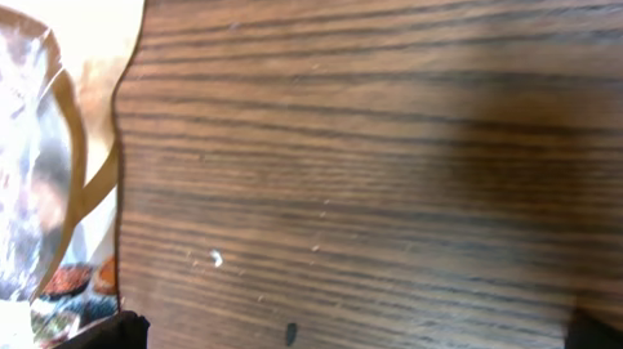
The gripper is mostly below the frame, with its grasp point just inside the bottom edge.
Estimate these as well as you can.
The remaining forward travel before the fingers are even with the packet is 0.056 m.
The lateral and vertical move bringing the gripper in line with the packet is 0.091 m to the left and 0.068 m up.
